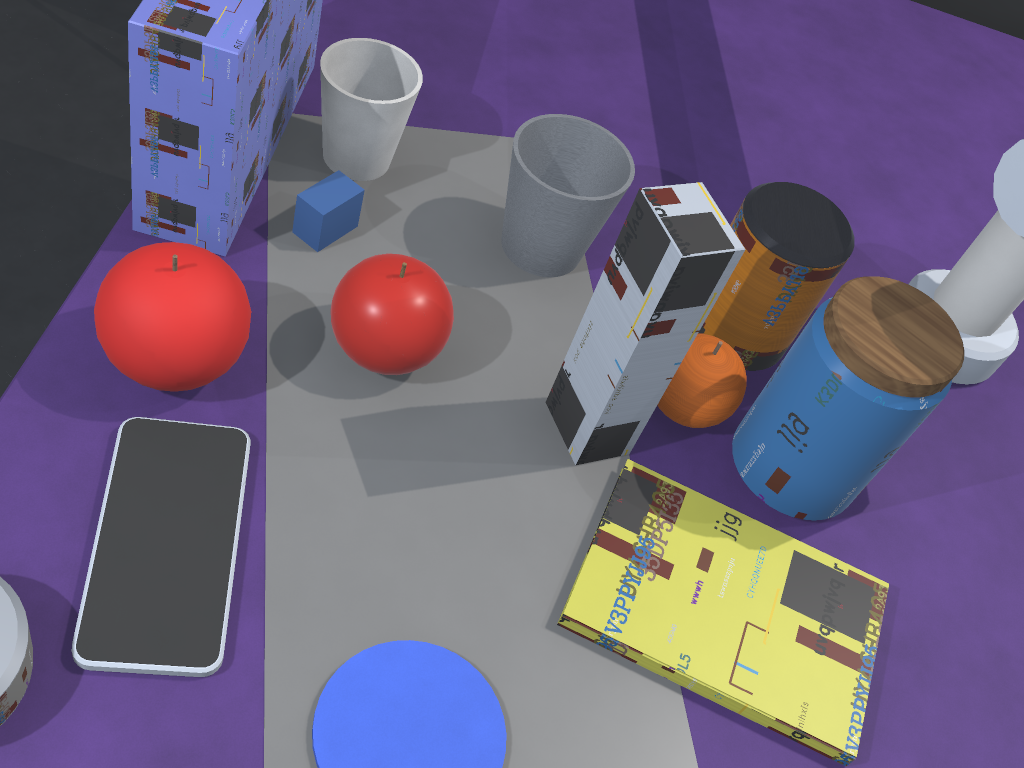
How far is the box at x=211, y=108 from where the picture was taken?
approx. 62.8 centimeters

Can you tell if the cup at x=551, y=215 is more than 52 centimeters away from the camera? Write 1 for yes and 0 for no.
1

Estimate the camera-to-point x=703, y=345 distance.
approx. 69.4 centimeters

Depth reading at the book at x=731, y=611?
approx. 63.1 centimeters

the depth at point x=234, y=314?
approx. 61.3 centimeters

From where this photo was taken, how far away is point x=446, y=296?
approx. 66.4 centimeters

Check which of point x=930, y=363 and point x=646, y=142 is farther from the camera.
point x=646, y=142

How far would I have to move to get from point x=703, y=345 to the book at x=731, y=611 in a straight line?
approx. 16.3 centimeters

